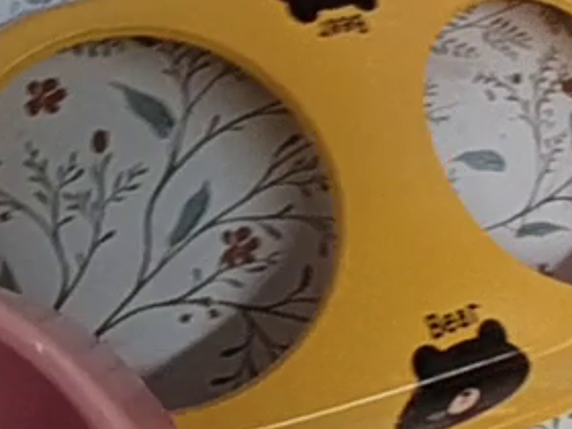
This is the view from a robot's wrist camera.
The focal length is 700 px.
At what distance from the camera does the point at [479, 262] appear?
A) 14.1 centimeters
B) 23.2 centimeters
B

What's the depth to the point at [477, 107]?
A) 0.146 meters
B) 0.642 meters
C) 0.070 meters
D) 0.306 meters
D

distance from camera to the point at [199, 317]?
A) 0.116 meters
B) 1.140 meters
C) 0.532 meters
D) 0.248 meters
D

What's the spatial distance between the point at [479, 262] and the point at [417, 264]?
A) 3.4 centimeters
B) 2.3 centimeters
B

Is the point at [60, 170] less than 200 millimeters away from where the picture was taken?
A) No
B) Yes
A

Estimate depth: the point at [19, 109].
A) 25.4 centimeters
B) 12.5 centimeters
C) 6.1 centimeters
A

